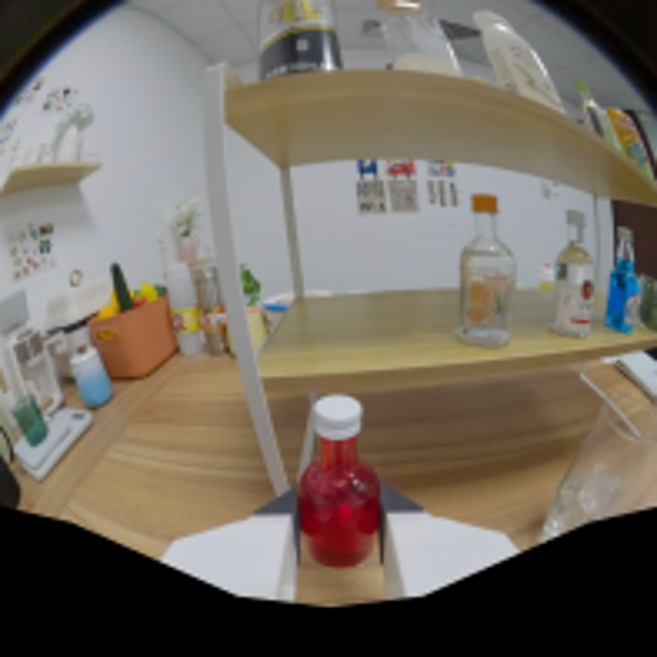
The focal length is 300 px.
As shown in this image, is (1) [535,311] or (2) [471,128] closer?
(2) [471,128]

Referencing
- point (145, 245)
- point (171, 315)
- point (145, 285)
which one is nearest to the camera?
point (145, 285)

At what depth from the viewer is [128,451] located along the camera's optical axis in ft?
1.024

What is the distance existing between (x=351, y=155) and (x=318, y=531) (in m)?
0.312

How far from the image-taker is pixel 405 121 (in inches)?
6.53

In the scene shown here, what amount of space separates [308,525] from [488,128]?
271 mm

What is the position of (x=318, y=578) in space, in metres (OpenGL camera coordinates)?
(-0.008, -0.193, -0.162)

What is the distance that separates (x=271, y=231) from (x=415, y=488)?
1.895m

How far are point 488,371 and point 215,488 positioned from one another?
0.284 m

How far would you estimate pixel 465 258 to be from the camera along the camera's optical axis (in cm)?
16.3

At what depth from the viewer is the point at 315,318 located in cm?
26.0

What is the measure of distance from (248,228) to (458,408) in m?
1.871

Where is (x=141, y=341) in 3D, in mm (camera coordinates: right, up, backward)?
(-389, -22, -518)

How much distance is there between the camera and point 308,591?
0.493 ft

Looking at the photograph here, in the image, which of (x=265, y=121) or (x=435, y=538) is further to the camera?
(x=265, y=121)

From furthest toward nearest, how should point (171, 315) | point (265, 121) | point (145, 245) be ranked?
point (145, 245) → point (171, 315) → point (265, 121)

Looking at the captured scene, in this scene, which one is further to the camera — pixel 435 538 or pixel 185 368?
pixel 185 368

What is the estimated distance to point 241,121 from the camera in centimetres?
14.2

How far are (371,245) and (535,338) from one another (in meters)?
1.813

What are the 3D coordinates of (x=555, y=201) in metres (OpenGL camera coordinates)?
(1.835, 1.076, -1.633)

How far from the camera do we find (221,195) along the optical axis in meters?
0.128

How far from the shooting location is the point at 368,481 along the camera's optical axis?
10.3 cm

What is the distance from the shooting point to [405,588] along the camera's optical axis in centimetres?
4.5
